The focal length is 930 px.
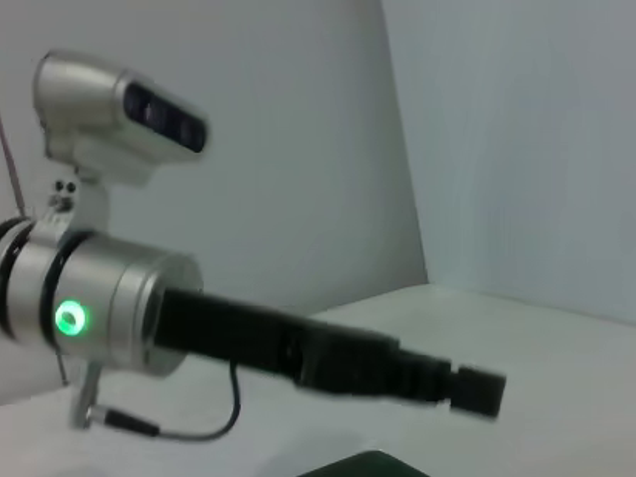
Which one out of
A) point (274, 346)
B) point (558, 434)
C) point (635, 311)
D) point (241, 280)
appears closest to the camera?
point (274, 346)

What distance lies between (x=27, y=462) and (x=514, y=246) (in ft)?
1.434

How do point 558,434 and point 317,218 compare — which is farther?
point 317,218

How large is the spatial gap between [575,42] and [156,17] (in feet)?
1.172

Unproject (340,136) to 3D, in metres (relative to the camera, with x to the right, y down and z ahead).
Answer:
(0.022, -0.100, 0.925)

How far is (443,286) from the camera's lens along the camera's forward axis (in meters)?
0.935

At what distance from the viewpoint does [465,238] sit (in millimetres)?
883

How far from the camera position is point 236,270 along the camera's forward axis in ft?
2.917

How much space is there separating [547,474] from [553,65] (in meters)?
0.346

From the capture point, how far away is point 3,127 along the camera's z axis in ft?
2.556

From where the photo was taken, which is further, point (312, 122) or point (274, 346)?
point (312, 122)

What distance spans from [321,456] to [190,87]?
399 mm

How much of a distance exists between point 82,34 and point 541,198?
406 mm

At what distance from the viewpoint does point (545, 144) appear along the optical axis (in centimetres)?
75.1

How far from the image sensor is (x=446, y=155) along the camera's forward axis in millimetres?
874

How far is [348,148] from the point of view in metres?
0.930

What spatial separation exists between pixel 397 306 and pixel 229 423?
0.289 m

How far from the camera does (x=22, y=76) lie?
78.2 cm

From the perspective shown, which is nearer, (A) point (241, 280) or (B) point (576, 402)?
(B) point (576, 402)

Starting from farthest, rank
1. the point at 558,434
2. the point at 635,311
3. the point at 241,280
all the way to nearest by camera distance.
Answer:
the point at 241,280 → the point at 635,311 → the point at 558,434

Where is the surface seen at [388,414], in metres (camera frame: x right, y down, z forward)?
(0.048, 0.120, 0.629)

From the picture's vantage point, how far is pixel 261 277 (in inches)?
35.50

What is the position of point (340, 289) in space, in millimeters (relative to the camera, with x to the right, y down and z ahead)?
(23, 52, 944)
